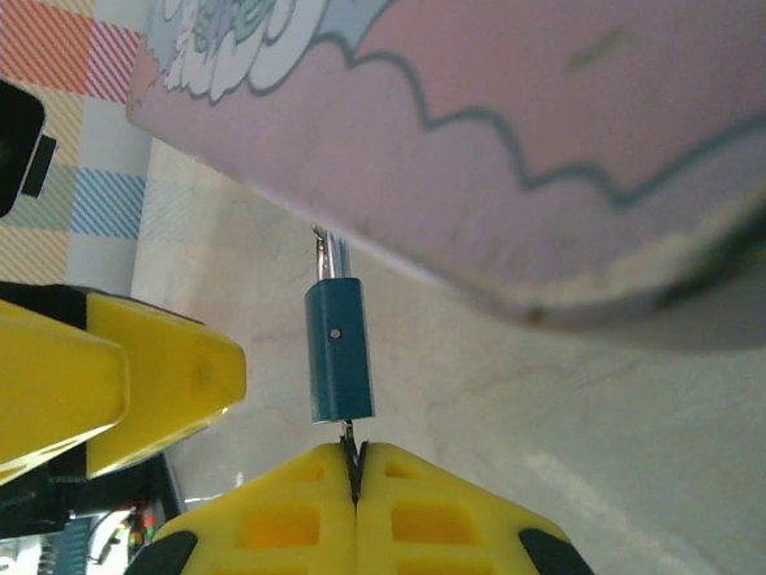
Q: For a student exercise: find the displacement, in the gripper frame, from the fingertips to the padlock near column 339, row 348. (Unit: mm)
A: Left 3 mm, up 19 mm and forward 13 mm
Q: What is the two-direction offset between the gripper axis and the key near column 353, row 446 in mm?
A: Left 0 mm and up 9 mm
